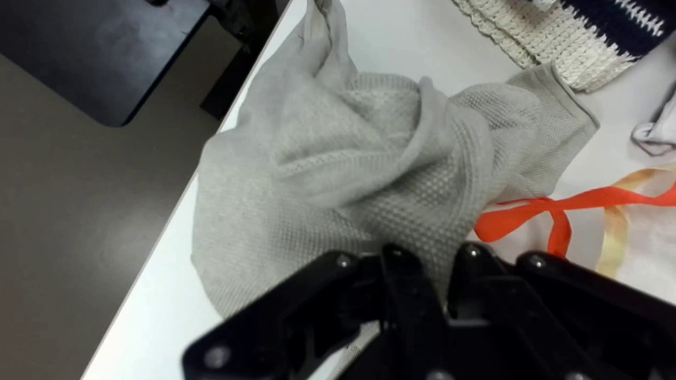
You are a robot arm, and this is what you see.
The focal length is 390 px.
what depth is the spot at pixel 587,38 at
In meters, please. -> The spot at pixel 587,38 sits about 0.39 m away.
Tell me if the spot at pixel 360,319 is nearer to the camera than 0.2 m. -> Yes
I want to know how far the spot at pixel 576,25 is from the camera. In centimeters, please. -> It's about 39 cm away.
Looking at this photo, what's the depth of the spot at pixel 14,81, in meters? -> 1.18 m, roughly.
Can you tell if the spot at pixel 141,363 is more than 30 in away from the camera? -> No
